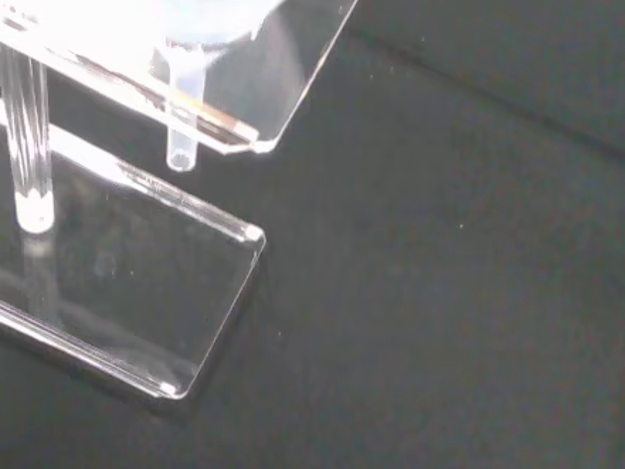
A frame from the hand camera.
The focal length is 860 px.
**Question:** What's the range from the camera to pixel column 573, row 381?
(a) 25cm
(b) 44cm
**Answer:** (b) 44cm

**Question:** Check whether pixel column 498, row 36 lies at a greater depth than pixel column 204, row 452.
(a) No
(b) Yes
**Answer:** (b) Yes

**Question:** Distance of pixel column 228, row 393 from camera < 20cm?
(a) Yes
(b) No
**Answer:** (b) No

